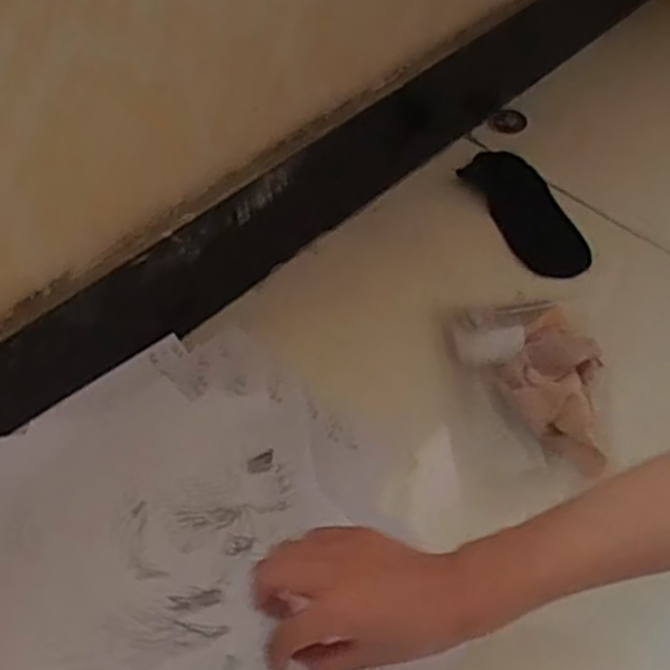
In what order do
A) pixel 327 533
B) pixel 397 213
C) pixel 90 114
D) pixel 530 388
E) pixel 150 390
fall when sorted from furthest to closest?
1. pixel 397 213
2. pixel 150 390
3. pixel 530 388
4. pixel 90 114
5. pixel 327 533

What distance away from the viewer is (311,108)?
666 millimetres

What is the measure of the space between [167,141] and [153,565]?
0.328 metres

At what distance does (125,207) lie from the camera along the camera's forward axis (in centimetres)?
56.9

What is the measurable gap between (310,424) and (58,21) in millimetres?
359

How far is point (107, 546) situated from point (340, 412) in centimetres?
21.6

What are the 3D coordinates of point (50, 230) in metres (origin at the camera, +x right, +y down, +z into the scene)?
(-0.211, -0.078, 0.533)

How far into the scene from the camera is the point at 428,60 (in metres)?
0.739

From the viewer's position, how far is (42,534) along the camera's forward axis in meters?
0.565

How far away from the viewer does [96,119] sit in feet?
1.702

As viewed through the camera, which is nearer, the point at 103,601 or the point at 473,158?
the point at 103,601

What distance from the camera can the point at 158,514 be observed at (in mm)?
576

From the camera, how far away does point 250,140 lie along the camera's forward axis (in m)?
0.640

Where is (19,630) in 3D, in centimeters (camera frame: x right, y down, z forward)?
(-23.0, 21.6, 53.1)

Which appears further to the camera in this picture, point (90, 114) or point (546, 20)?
point (546, 20)

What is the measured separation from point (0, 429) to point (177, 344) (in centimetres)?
16.3

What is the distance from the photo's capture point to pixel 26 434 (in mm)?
590

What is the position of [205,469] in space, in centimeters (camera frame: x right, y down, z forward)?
(-10.6, 11.1, 59.5)

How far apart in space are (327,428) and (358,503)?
7.3cm

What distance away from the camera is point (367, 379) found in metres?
0.647

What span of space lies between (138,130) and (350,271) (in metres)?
0.278

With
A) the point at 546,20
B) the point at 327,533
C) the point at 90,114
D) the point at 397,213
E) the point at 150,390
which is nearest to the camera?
the point at 327,533

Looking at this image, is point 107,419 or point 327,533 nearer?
point 327,533
